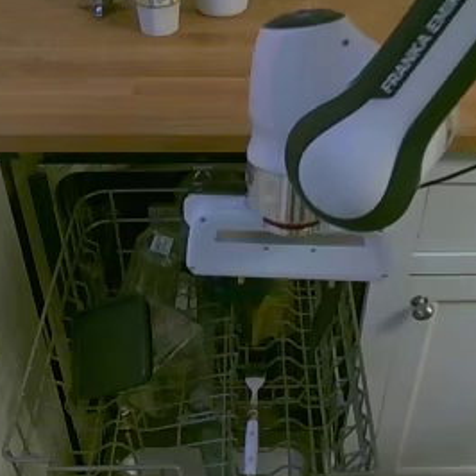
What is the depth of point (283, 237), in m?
0.67
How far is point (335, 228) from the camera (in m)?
0.64
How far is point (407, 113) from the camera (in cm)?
46.1
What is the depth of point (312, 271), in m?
0.68
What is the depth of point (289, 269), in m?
0.68
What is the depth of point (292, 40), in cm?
55.8
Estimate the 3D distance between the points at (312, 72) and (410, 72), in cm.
12.4
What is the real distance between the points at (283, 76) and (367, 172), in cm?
13.3
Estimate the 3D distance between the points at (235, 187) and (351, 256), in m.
0.13
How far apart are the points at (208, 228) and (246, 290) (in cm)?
8.2
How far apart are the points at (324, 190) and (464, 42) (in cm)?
13.4
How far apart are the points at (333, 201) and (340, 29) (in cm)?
15.1
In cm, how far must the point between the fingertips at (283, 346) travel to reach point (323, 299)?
8.0
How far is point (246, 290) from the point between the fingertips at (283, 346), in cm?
8.7
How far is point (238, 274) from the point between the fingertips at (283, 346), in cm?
10.7
